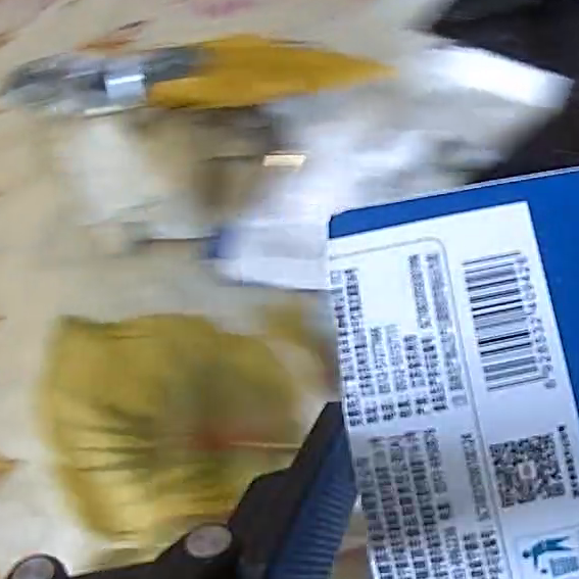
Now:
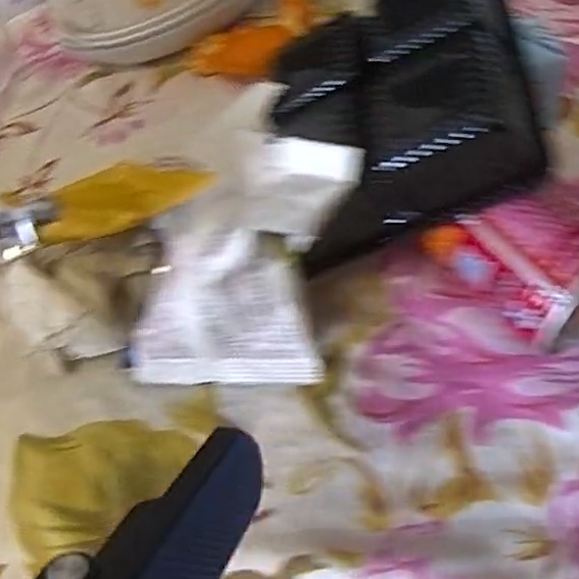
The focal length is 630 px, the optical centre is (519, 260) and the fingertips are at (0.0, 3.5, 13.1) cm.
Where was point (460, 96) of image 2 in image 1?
out of view
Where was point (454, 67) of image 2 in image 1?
out of view
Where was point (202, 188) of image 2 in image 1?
[365, 76]
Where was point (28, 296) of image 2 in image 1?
[111, 160]
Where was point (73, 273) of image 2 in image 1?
[171, 142]
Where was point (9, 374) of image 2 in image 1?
[58, 244]
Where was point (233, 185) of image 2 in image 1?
[391, 84]
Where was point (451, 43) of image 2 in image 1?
out of view
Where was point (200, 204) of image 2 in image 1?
[343, 97]
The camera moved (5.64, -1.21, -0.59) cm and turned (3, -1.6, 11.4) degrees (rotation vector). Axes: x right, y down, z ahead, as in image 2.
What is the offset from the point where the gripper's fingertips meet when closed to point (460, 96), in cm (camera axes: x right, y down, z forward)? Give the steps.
Same point in image 1: out of view, so can't triangulate
Depth by eye ≈ 20.0 cm
Right of the camera ≈ -1.9 cm
Down from the camera ≈ -5.4 cm
From the fingertips = (right, down, depth) - fingertips = (-1.9, -5.4, 20.0) - (0.0, 3.5, 13.1) = (-1.9, -8.9, 6.9) cm
Between the fingers? no
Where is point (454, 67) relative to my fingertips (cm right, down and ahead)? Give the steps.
Same point in image 1: out of view, so can't triangulate
Depth by eye ≈ 20.6 cm
Right of the camera ≈ -2.2 cm
Down from the camera ≈ -6.5 cm
From the fingertips = (right, down, depth) - fingertips = (-2.2, -6.5, 20.6) - (0.0, 3.5, 13.1) = (-2.2, -10.0, 7.5) cm
Between the fingers? no
